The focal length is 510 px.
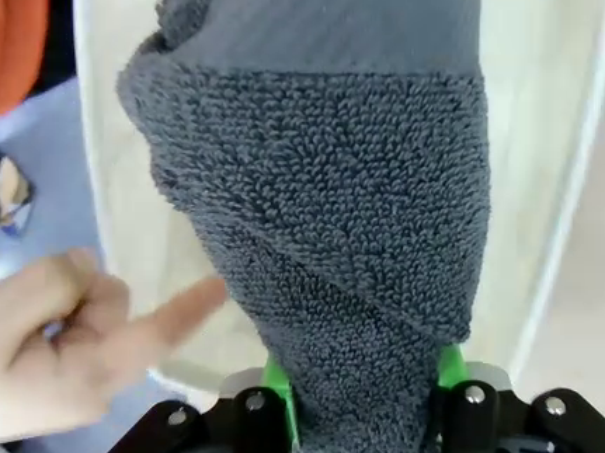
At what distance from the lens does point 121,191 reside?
267mm

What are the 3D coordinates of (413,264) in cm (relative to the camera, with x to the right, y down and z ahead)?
(2.1, 0.7, 9.7)

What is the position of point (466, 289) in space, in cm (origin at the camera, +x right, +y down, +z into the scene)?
(3.5, 1.4, 10.5)

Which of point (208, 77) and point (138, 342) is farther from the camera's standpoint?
point (138, 342)

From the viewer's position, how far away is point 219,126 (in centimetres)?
8.4

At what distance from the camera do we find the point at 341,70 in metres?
0.081

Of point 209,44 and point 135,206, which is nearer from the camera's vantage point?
point 209,44

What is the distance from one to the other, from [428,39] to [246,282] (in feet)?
0.187

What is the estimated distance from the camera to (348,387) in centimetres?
10.8

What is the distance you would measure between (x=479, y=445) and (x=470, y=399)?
0.014 metres

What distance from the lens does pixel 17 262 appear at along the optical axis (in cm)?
181.9

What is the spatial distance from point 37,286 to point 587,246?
34.4cm

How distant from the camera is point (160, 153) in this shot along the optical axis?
0.296ft

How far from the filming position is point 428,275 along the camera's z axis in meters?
0.098

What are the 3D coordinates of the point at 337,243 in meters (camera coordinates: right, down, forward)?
(0.006, 0.003, 0.093)

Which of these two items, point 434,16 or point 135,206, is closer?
point 434,16

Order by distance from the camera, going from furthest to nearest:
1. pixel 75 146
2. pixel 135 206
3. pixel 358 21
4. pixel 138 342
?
pixel 75 146 > pixel 135 206 > pixel 138 342 > pixel 358 21

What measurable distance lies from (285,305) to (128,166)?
0.196 m

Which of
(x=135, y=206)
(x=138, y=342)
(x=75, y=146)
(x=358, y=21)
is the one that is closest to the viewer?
(x=358, y=21)

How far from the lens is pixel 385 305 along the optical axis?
9.9 cm

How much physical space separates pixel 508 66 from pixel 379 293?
0.790 ft

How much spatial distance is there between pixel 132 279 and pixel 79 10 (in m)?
0.156

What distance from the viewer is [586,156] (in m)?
0.173
